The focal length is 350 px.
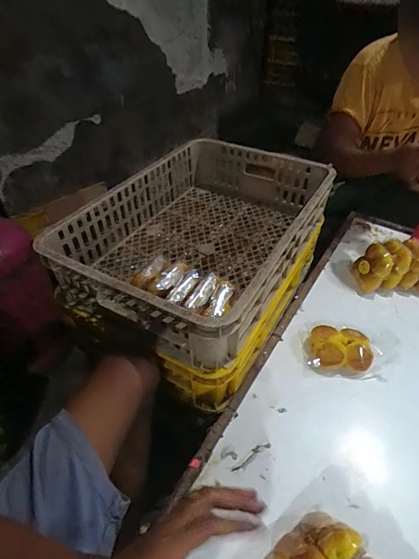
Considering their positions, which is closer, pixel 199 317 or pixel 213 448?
pixel 199 317

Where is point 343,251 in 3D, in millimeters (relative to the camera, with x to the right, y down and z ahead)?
(390, -83, 1026)

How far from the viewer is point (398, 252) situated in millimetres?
877

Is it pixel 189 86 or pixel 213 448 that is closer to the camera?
pixel 213 448

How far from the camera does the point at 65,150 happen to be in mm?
1376

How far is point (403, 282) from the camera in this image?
889 mm

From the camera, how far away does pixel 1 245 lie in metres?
0.81

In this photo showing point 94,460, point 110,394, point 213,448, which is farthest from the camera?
point 213,448

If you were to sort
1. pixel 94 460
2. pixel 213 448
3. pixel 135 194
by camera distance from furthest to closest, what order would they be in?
pixel 135 194 → pixel 213 448 → pixel 94 460

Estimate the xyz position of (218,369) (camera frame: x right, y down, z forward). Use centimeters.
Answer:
(1.5, 15.3, 59.6)

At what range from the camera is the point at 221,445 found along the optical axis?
2.046 ft

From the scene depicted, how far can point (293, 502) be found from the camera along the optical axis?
0.56m

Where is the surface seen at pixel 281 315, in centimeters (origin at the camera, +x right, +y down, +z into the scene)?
(17.5, 8.8, 85.9)

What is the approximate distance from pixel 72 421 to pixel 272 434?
34.9cm

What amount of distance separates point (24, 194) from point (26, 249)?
20.18 inches

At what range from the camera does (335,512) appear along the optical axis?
21.69 inches

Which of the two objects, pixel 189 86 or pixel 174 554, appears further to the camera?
pixel 189 86

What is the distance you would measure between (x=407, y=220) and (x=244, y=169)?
64.2 cm

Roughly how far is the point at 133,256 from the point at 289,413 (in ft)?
1.59

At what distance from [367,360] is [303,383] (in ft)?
0.47

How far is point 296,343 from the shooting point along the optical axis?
79.3 cm

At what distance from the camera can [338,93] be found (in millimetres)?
995

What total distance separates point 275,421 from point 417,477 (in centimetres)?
24.0
